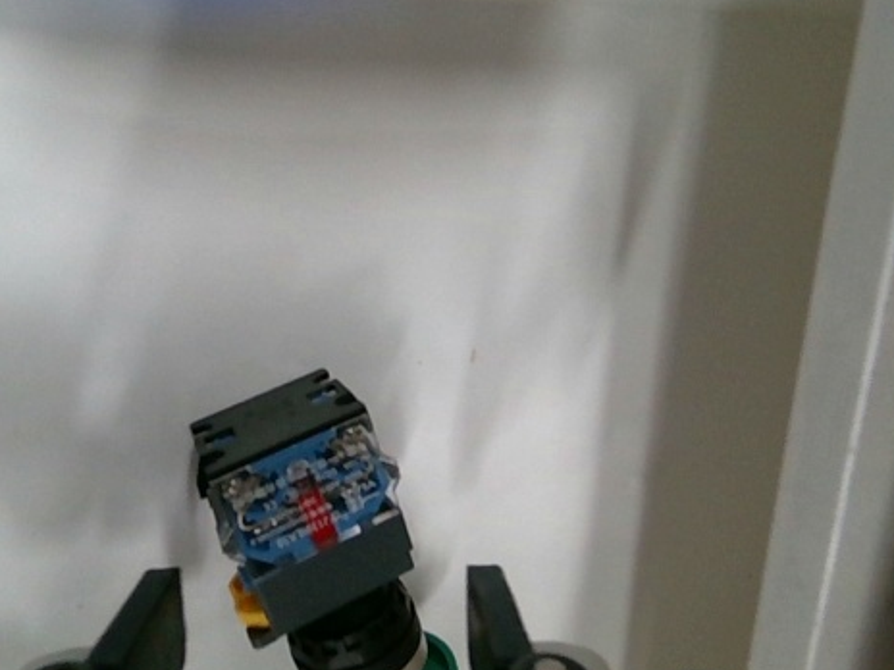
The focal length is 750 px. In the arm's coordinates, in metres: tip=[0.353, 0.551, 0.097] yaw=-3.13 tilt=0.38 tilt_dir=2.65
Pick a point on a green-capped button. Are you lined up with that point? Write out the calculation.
Green-capped button: at (324, 578)
Where the gripper would land: (323, 599)
Gap right in the image ≈ -0.003 m
Gap up in the image ≈ 0.013 m
Image right, in the arm's axes = (cos(yaw), sin(yaw)) = (cos(-3.13), sin(-3.13)) = (-1.000, -0.012)
Image up, in the arm's axes = (-sin(yaw), cos(yaw)) = (0.012, -1.000)
Move = gap right × image right + gap up × image up = -0.003 × (-1.000, -0.012) + 0.013 × (0.012, -1.000) = (0.003, -0.013) m
New position = tip + move = (0.353, 0.551) + (0.003, -0.013) = (0.356, 0.538) m
Length of the move = √(0.003² + (-0.013)²) = 0.013 m
Lined up (within 0.02 m)? 0.013 < 0.02, so yes
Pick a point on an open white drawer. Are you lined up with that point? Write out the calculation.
Open white drawer: at (2, 249)
Where the gripper would land: (323, 599)
Gap right in the image ≈ -0.056 m
Gap up in the image ≈ 0.079 m
Image right, in the arm's axes = (cos(yaw), sin(yaw)) = (cos(-3.13), sin(-3.13)) = (-1.000, -0.012)
Image up, in the arm's axes = (-sin(yaw), cos(yaw)) = (0.012, -1.000)
Move = gap right × image right + gap up × image up = -0.056 × (-1.000, -0.012) + 0.079 × (0.012, -1.000) = (0.057, -0.078) m
New position = tip + move = (0.353, 0.551) + (0.057, -0.078) = (0.410, 0.473) m
Length of the move = √(0.057² + (-0.078)²) = 0.097 m
Lined up (within 0.02 m)? 0.097 ≥ 0.02, so no
